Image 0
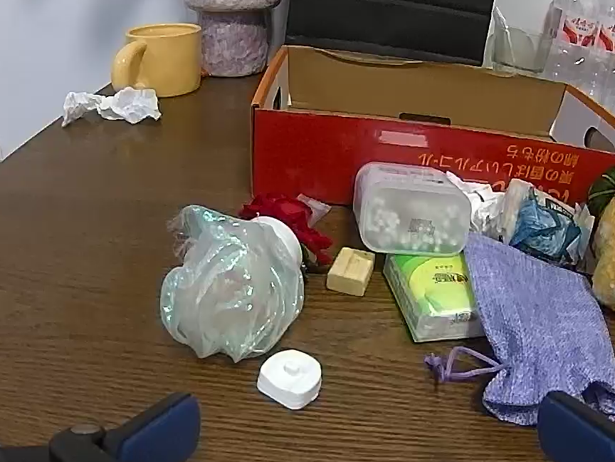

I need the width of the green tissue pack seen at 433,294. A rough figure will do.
42 millimeters

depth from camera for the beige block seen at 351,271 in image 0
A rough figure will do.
310 millimeters

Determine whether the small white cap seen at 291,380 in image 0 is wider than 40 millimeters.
no

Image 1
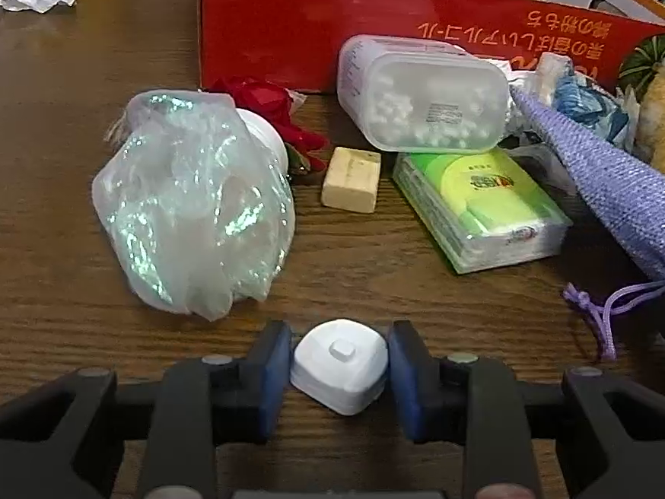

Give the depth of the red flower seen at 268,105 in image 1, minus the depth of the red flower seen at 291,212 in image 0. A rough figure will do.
-77 millimeters

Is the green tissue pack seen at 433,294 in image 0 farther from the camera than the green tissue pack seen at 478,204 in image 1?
yes

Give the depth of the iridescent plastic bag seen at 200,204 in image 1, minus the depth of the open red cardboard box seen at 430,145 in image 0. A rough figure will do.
-216 millimeters

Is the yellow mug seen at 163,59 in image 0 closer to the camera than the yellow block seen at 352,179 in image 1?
no

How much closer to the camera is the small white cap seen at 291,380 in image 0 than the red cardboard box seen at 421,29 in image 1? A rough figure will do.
65 millimeters

